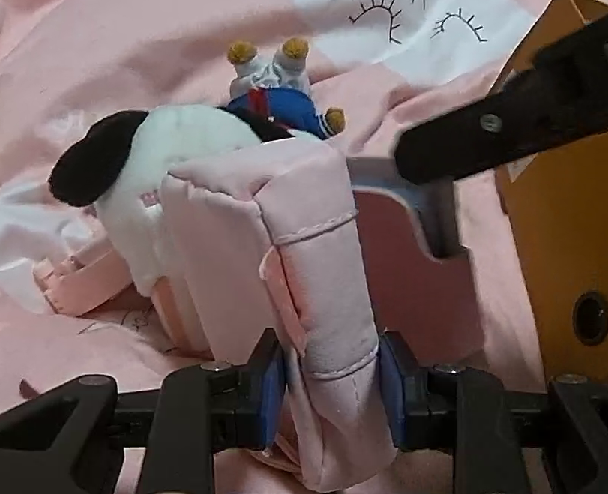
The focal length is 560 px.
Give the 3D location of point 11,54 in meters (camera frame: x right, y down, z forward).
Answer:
(-0.184, -0.116, 0.298)

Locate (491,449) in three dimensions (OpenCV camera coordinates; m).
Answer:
(0.026, 0.029, 0.073)

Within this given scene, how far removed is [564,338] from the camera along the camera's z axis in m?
0.268

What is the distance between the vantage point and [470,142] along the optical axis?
0.463ft

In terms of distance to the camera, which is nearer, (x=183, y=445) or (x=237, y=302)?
(x=183, y=445)

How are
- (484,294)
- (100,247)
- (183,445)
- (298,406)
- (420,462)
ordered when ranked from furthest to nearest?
(484,294) → (100,247) → (420,462) → (298,406) → (183,445)

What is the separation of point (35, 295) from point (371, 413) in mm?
194

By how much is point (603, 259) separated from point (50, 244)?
0.279 meters

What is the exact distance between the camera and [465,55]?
429mm

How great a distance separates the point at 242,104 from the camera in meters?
0.304

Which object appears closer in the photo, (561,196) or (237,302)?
(237,302)

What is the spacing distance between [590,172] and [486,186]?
0.097 metres

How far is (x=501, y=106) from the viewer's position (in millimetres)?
128

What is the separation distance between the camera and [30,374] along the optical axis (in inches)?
7.12

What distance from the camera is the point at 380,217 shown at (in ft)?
0.530

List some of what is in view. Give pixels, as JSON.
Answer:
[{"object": "plush dog", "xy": [153, 160]}]

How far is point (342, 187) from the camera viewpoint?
0.131 metres

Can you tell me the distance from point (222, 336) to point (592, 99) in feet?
0.382
